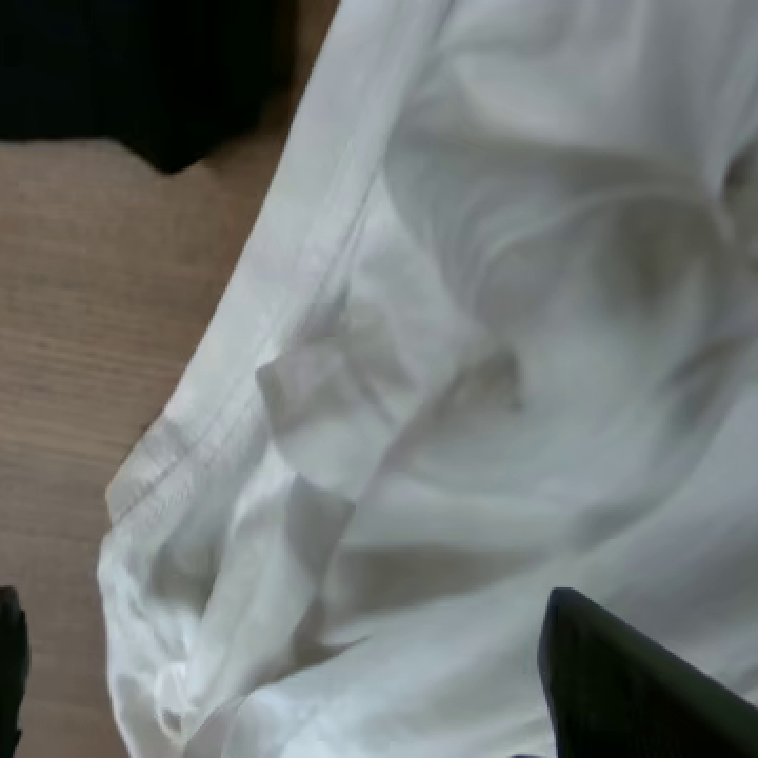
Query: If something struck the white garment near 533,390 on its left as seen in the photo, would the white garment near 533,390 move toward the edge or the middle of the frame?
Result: the edge
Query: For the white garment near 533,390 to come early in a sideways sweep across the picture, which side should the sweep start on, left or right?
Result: right
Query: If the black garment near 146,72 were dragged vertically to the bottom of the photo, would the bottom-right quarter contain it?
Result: no
